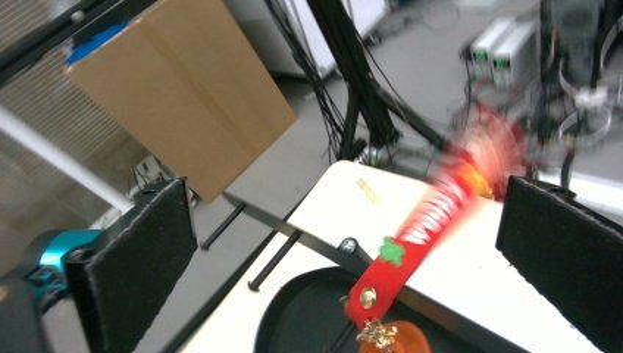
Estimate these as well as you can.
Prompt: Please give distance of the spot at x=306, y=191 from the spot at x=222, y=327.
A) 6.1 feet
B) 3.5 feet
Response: B

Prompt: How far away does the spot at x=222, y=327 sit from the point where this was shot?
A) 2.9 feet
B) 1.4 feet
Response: B

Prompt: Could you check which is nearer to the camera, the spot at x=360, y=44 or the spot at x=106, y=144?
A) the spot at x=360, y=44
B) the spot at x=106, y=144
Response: A

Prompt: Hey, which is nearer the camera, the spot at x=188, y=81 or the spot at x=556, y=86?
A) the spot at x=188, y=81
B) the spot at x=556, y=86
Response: B

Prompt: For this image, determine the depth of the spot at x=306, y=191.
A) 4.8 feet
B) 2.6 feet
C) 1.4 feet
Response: A

